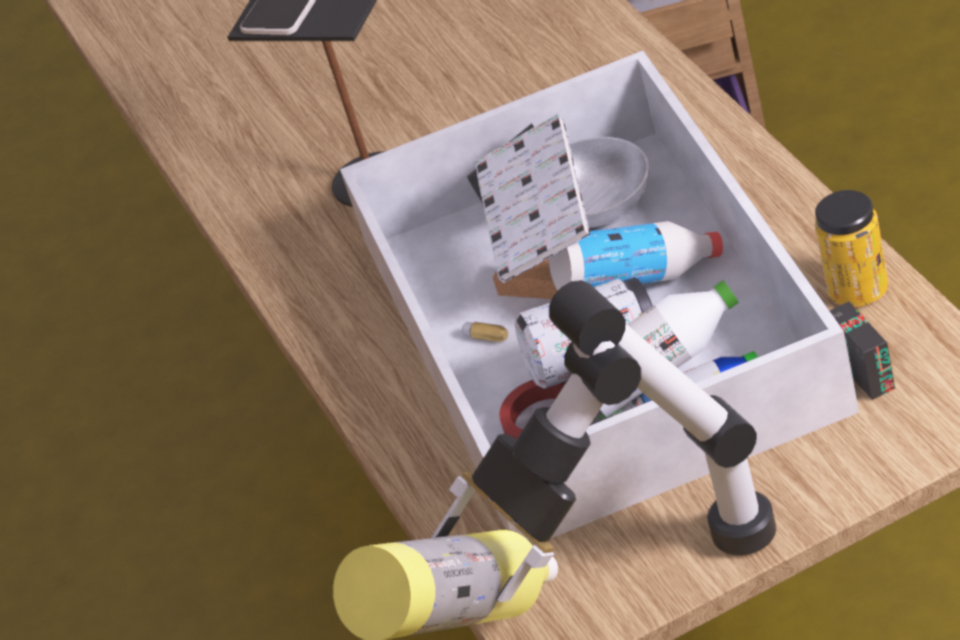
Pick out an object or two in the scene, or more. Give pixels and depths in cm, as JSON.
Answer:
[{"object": "bottle", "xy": [633, 254], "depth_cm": 297.0}]

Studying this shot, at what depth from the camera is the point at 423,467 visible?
9.522 feet

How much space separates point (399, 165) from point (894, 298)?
0.633 metres

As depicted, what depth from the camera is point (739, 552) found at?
2.683 m

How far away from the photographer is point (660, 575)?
2697 mm

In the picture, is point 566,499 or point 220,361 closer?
point 566,499

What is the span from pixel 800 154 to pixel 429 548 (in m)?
1.917

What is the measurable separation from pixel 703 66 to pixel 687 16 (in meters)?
0.154

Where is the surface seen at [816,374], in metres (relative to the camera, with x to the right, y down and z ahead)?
(0.357, 0.058, 2.754)

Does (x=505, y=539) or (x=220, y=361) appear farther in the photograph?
(x=220, y=361)

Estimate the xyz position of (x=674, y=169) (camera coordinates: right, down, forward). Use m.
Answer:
(0.239, -0.185, 3.189)

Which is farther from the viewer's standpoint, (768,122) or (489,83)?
(768,122)

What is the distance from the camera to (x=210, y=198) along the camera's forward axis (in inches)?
132.88

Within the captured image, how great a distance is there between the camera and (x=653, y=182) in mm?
3180

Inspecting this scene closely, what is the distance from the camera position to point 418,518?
111.95 inches

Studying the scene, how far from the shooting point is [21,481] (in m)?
4.063

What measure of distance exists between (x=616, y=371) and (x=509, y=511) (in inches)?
7.13

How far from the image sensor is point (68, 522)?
13.012 ft
